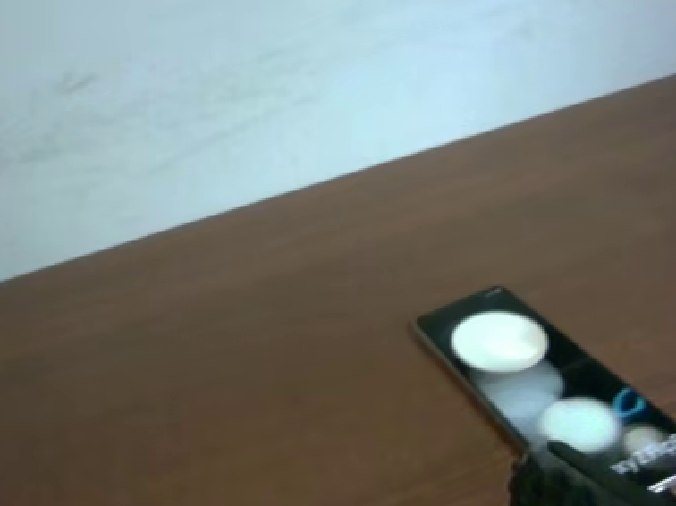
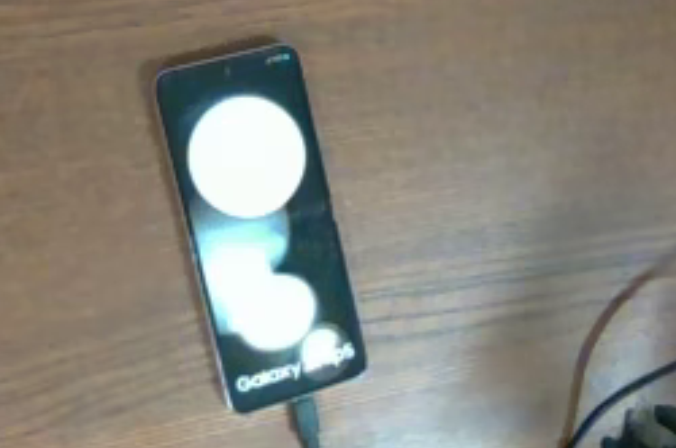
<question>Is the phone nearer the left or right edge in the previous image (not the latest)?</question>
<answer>Right</answer>
